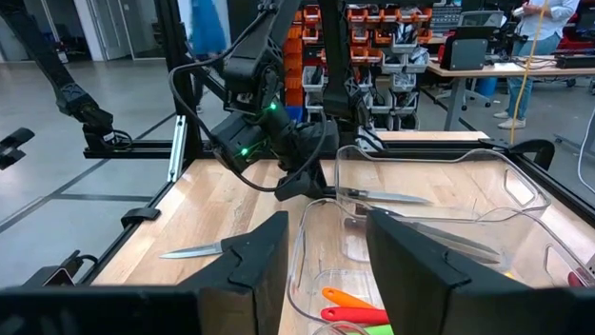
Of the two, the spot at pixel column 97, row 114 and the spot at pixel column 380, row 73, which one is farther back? the spot at pixel column 380, row 73
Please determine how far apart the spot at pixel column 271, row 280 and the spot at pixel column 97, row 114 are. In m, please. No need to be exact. approx. 0.8 m
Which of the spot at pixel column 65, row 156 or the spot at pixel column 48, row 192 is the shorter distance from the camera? the spot at pixel column 48, row 192
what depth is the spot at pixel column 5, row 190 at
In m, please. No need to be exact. approx. 2.4 m
